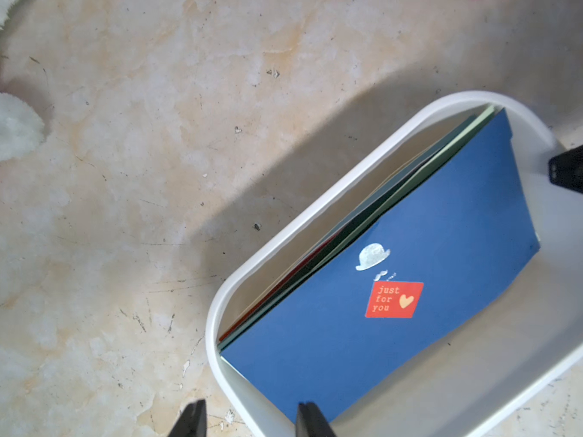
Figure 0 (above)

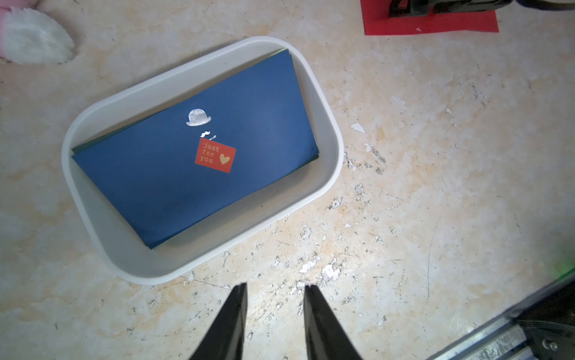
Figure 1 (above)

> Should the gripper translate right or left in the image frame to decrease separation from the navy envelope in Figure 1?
left
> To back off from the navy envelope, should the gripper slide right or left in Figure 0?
left
